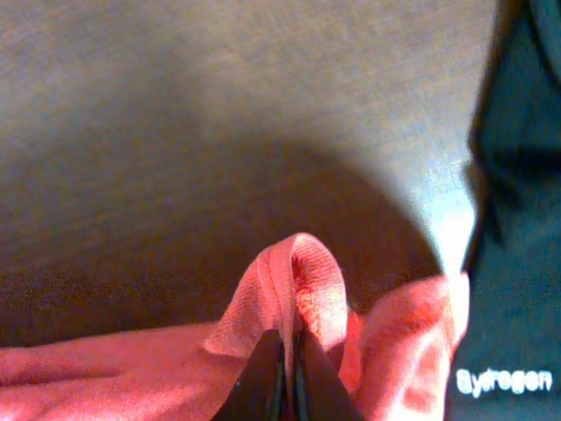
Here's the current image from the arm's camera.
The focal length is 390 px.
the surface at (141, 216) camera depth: 18.3 cm
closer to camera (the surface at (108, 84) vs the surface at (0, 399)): the surface at (108, 84)
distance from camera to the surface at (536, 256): 16.8 cm
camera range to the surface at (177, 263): 19.0 cm
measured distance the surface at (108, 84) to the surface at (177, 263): 8.7 cm
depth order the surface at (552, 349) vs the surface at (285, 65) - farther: the surface at (552, 349)
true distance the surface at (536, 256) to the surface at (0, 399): 26.9 cm
